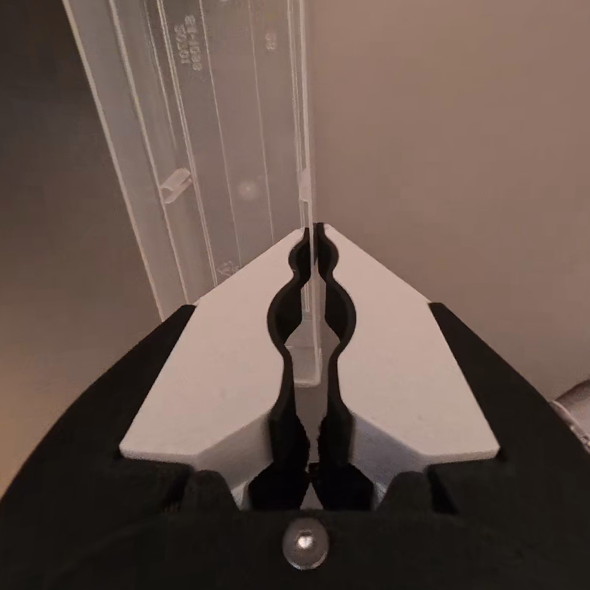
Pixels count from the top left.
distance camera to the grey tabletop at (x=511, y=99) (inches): 7.3
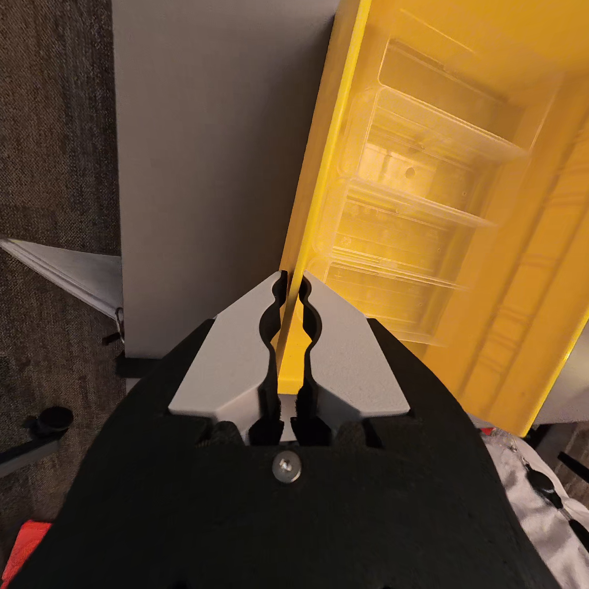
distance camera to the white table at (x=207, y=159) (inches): 7.3
